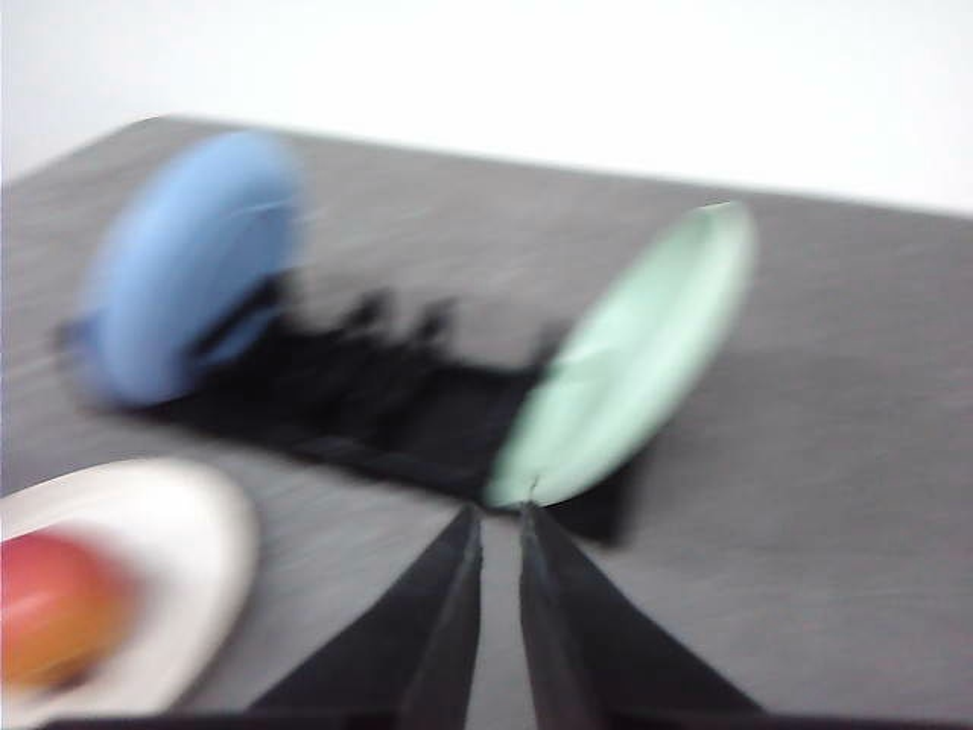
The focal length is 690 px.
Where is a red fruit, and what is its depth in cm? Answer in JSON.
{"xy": [69, 596], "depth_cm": 33.2}
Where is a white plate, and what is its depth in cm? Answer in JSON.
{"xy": [174, 517], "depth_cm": 43.0}
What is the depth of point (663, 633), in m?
0.081
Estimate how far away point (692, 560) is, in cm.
40.0
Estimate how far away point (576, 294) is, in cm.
61.2
